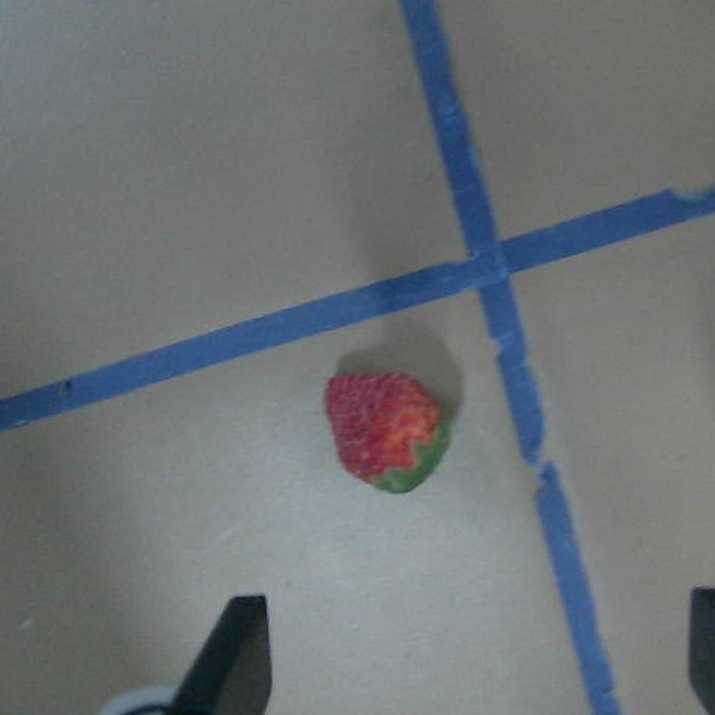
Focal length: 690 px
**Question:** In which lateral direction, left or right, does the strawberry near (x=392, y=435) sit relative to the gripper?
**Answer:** I'm going with left.

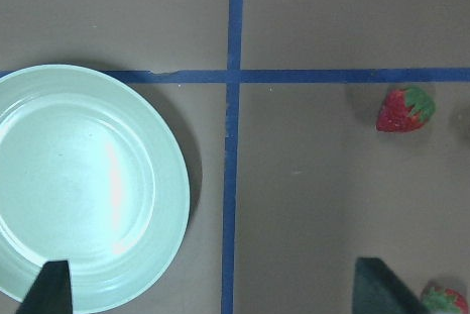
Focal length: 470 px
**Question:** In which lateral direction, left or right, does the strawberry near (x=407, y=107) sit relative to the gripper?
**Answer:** I'm going with right.

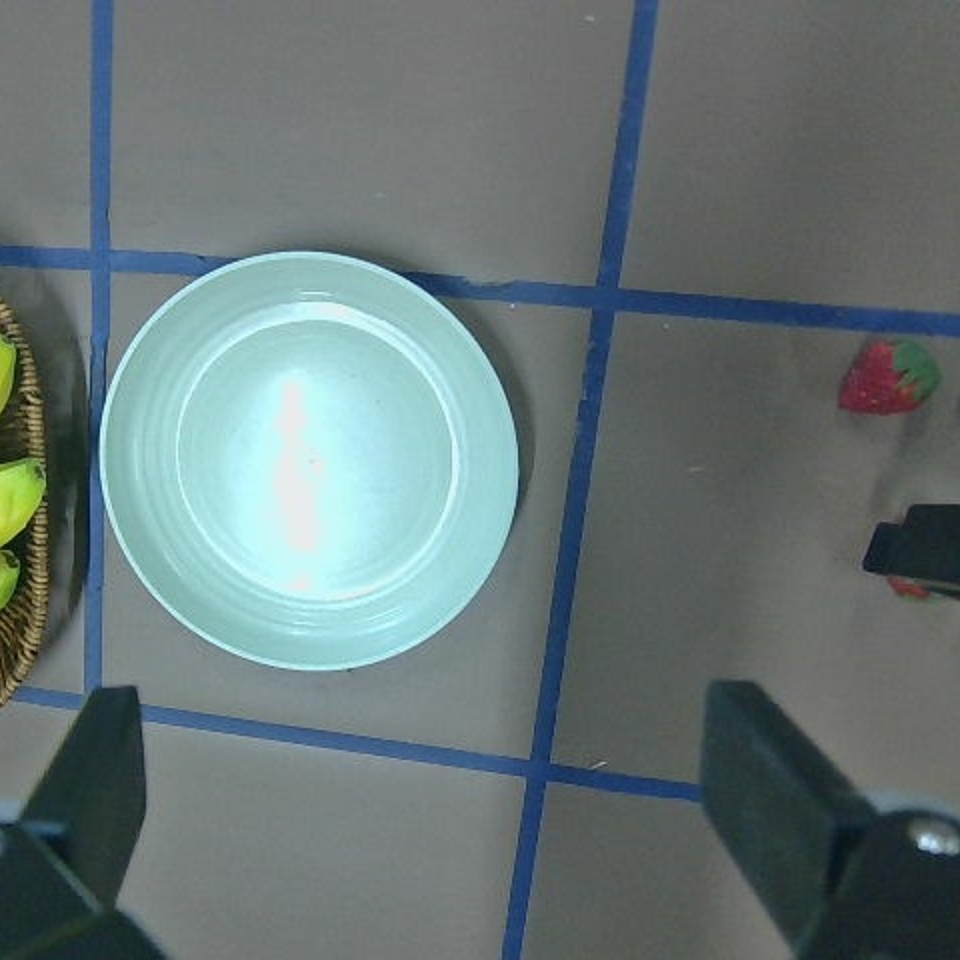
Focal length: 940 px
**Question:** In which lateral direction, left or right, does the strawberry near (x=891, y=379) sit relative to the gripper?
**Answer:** I'm going with right.

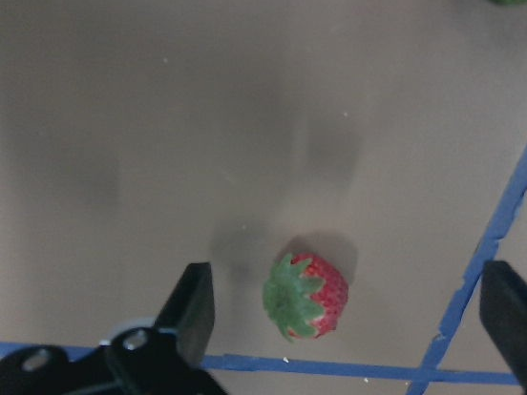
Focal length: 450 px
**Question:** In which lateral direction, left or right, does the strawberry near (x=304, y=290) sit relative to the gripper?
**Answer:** I'm going with left.

